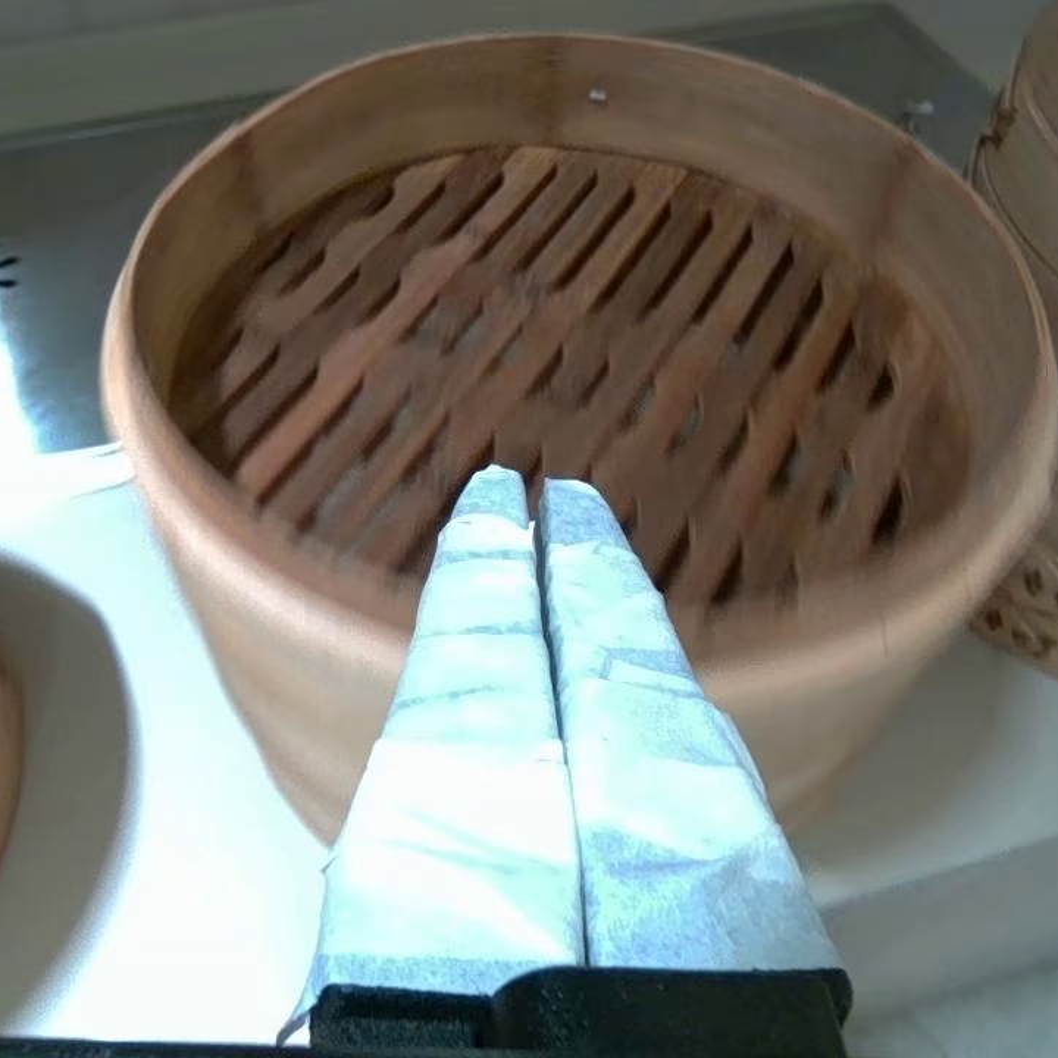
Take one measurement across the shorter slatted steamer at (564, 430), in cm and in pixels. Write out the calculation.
Real size ≈ 23.6 cm
Edges: (126, 450), (1057, 409)
Apparent size = sqrt((1057 - 126)^2 + (450 - 409)^2) = 932 px
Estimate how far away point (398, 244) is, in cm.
34.1
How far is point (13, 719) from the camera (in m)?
0.395
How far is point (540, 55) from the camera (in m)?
0.346
